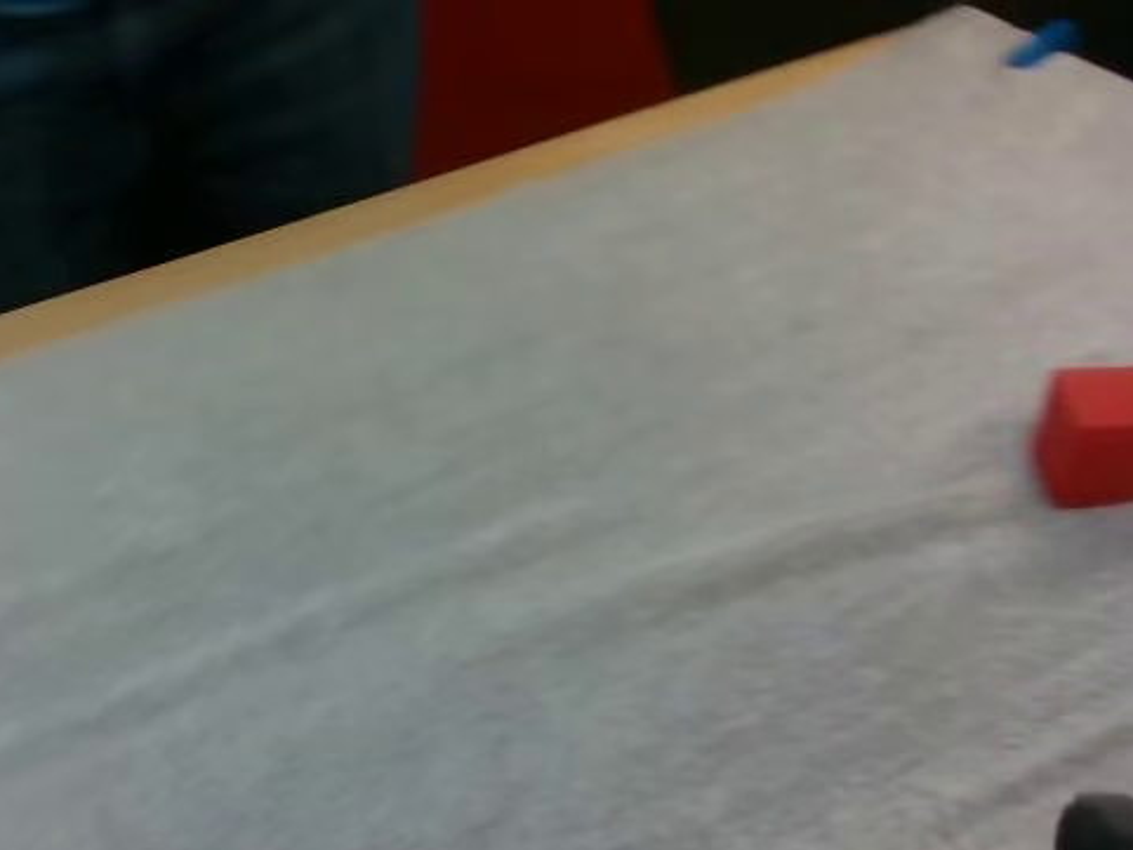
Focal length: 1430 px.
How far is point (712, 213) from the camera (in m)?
0.735
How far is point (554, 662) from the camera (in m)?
0.519
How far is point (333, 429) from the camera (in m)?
0.634
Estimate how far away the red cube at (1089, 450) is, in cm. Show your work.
True size ≈ 5.2 cm
Edges: (1089, 368), (1089, 505)
Size in the image = 505 - 368 = 137 px
Distance from the camera = focal length * true size / size in the image = 1430 * 5.2 / 137 = 54.3 cm
